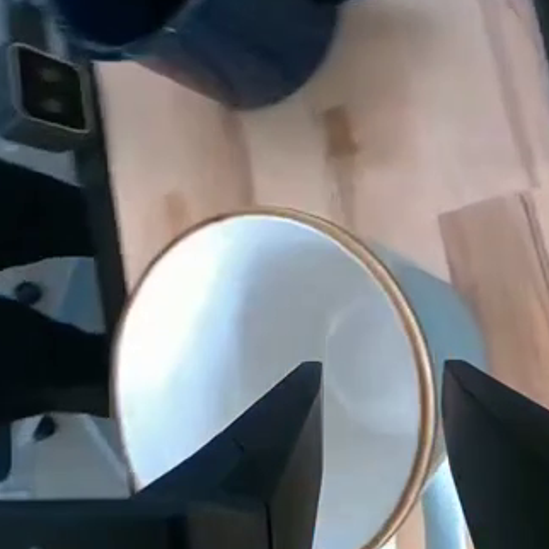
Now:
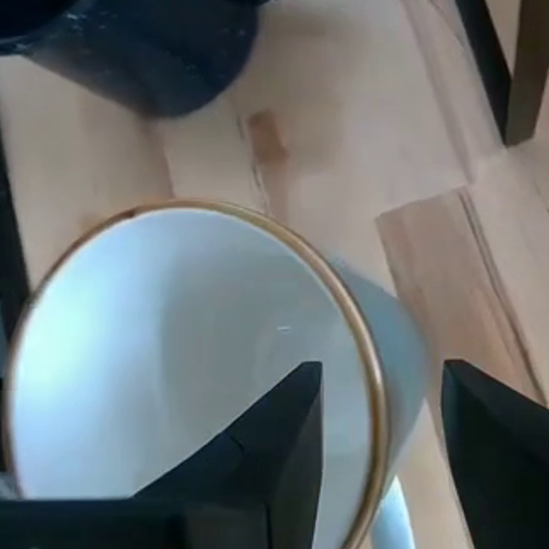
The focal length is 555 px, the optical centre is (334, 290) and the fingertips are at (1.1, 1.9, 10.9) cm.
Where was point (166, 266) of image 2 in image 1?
[246, 266]
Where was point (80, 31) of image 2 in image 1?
[178, 38]
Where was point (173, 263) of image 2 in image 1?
[252, 263]
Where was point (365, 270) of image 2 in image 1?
[425, 265]
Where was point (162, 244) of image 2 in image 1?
[244, 246]
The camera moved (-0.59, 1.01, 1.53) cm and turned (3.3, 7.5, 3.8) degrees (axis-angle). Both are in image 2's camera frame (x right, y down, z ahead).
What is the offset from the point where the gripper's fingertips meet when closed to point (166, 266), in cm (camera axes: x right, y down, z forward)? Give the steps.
Same point in image 1: (246, 266)
Lens distortion: small
With the camera's turn undone = (246, 266) rotated by (-3.3, -7.5, -3.8) degrees = (169, 306)
Parallax in y = 306 - 266 = 40 px
Pixels from centre = 306 - 290 = 16 px
Depth = (focal length · move down - pixels from centre · move ahead) / parallax = (555 · 1.01 - 16 · 1.53) / 40 = (560.55 - 24.48) / 40 = 536.07 / 40 = 13.4 cm
Right of the camera = (x - centre x) · depth / focal length = (166 - 334) · 13.4 / 555 = -4.1 cm
Down from the camera = (y - centre y) · depth / focal length = (266 - 290) · 13.4 / 555 = -0.6 cm
From the fingertips = (right, down, depth) - fingertips = (-4.1, -0.6, 13.4) - (1.1, 1.9, 10.9) = (-5.2, -2.5, 2.5) cm
Would the fingertips close on that exact spot? no
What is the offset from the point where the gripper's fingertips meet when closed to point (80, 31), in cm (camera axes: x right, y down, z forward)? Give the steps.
Same point in image 1: (178, 38)
Lens distortion: small
With the camera's turn undone = (178, 38) rotated by (-3.3, -7.5, -3.8) degrees = (85, 78)
Parallax in y = 78 - 31 = 47 px
Pixels from centre = 78 - 290 = -212 px
Depth = (focal length · move down - pixels from centre · move ahead) / parallax = (555 · 1.01 - (-212) · 1.53) / 47 = (560.55 - (-324.36)) / 47 = 884.91 / 47 = 18.8 cm
Right of the camera ≈ -8.7 cm
Down from the camera ≈ -8.9 cm
From the fingertips = (right, down, depth) - fingertips = (-8.7, -8.9, 18.8) - (1.1, 1.9, 10.9) = (-9.8, -10.8, 7.9) cm
Would the fingertips close on that exact spot? no
